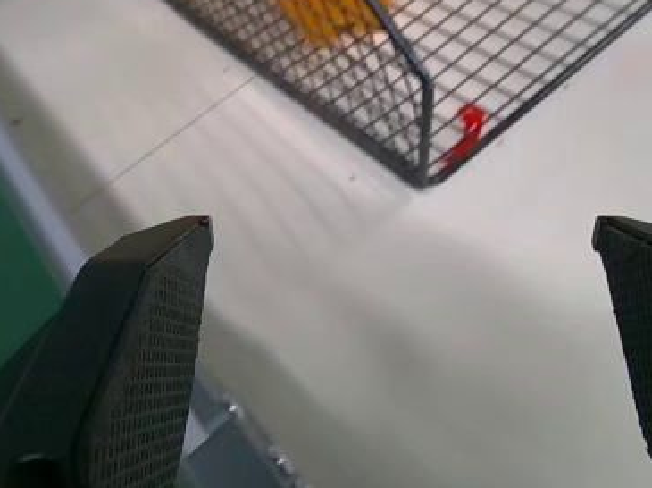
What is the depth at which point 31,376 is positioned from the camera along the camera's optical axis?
66mm

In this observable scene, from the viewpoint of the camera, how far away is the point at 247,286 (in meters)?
0.262

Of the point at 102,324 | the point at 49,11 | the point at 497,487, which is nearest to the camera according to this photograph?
the point at 102,324

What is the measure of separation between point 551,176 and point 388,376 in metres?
0.091

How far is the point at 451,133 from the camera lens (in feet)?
0.896

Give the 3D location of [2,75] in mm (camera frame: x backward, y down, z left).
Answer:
(-399, -96, 185)

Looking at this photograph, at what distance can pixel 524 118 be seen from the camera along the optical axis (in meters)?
0.267

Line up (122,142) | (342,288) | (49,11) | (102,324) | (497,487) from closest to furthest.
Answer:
(102,324) → (497,487) → (342,288) → (122,142) → (49,11)

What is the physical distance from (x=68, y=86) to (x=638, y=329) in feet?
1.126

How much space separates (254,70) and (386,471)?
19.9 centimetres

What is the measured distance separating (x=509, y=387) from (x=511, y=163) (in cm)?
8.6

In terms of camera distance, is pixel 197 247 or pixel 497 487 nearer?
pixel 197 247

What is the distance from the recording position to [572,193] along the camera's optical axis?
0.241 m

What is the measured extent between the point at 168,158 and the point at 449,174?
0.424 ft

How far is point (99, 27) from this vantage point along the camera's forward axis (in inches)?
15.66

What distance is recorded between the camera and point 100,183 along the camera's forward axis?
1.058 ft

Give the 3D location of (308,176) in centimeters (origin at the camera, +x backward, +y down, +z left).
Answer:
(-28.4, -2.7, 0.7)

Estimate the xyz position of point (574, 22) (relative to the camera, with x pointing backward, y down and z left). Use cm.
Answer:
(-28.7, -9.3, -10.4)

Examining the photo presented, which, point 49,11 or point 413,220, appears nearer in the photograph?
point 413,220

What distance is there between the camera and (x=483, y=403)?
21.1cm

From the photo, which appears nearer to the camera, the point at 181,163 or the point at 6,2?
the point at 181,163

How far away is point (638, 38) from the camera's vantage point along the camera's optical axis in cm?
27.2

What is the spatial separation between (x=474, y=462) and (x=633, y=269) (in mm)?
123
